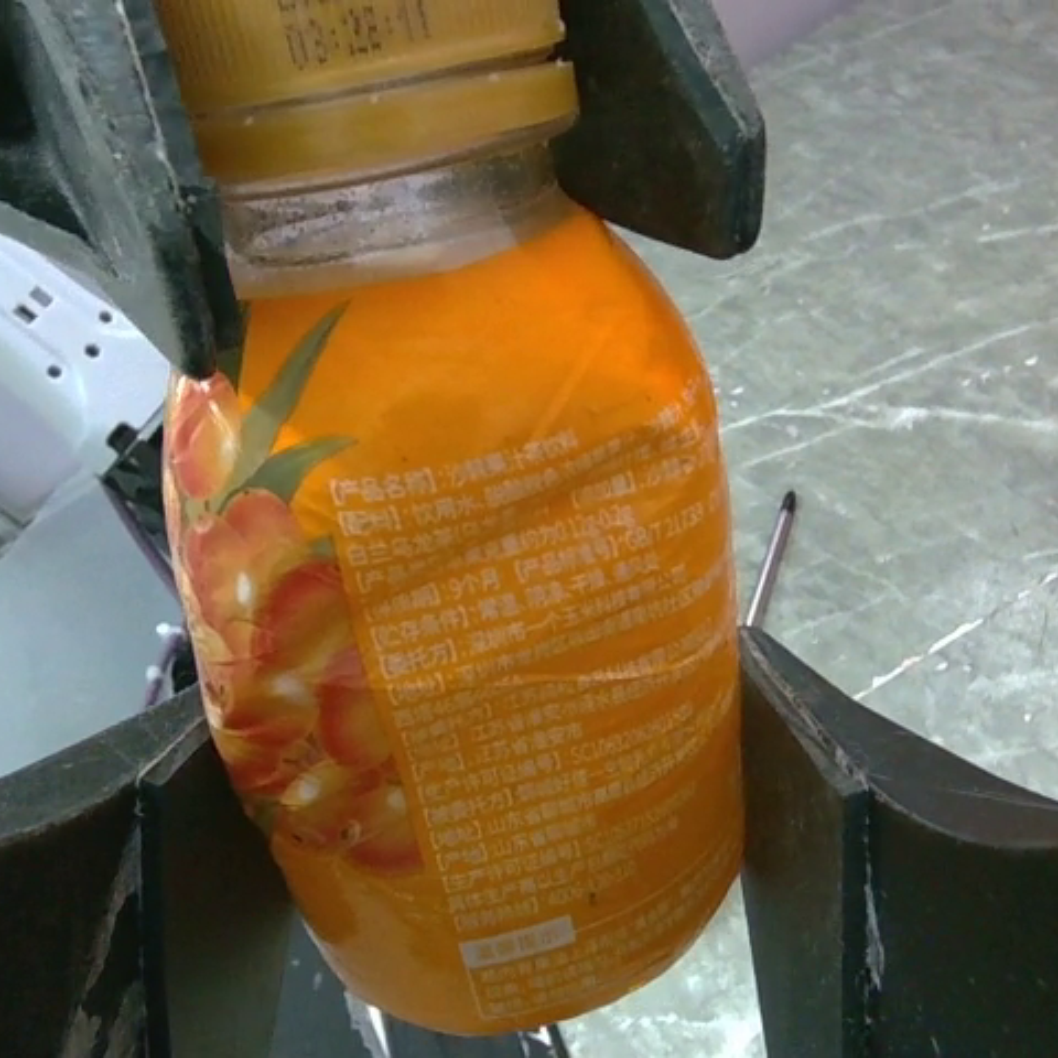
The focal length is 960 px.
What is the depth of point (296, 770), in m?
0.094
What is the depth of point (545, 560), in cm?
8.9
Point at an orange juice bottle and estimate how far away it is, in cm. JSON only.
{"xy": [450, 534], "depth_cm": 8.6}
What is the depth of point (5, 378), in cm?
42.4
